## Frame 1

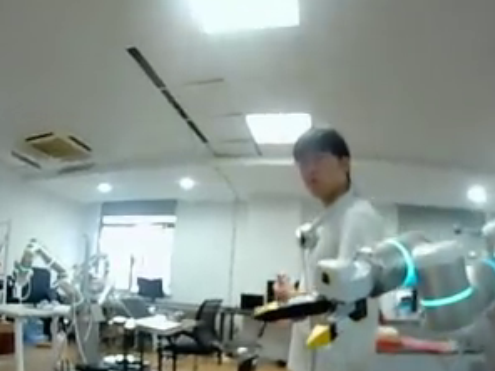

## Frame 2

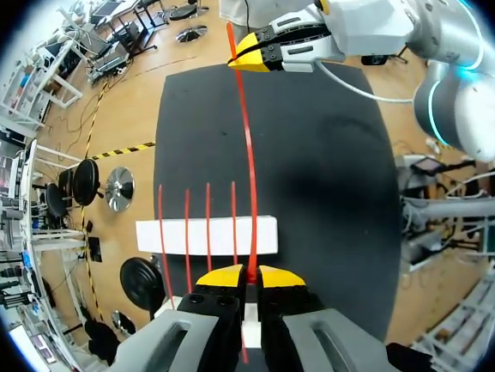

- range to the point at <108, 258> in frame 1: 3.46 meters
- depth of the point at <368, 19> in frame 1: 1.94 meters
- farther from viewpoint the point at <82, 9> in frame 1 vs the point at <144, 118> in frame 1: The point at <144, 118> in frame 1
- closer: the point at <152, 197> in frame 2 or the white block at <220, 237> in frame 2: The white block at <220, 237> in frame 2
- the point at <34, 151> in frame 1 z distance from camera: 3.94 meters
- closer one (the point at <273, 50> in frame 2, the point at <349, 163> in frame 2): The point at <273, 50> in frame 2
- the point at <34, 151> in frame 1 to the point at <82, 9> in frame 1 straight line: 2.74 meters
